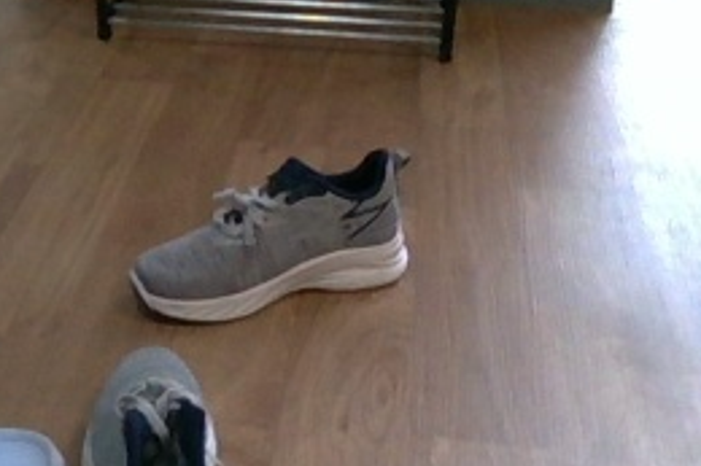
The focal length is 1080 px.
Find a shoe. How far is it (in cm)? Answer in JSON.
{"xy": [300, 233], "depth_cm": 97.4}
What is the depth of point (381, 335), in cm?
97.4
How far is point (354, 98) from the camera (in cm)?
142.1
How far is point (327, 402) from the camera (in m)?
0.893
